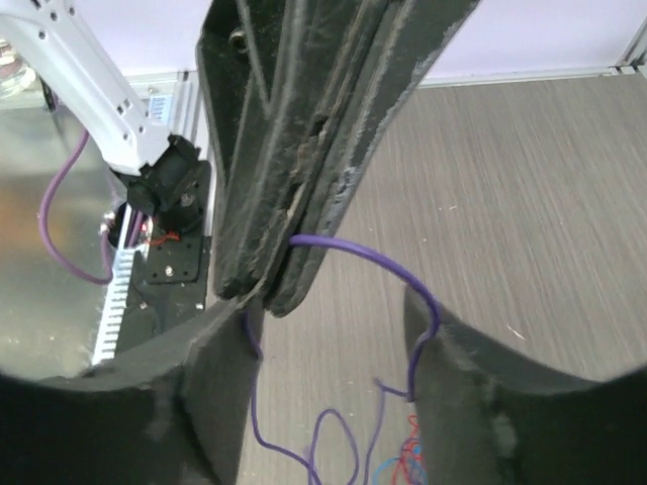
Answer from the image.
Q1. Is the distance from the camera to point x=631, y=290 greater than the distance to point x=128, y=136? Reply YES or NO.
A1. YES

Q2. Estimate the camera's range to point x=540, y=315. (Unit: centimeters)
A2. 51.4

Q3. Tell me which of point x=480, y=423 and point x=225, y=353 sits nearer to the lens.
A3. point x=480, y=423

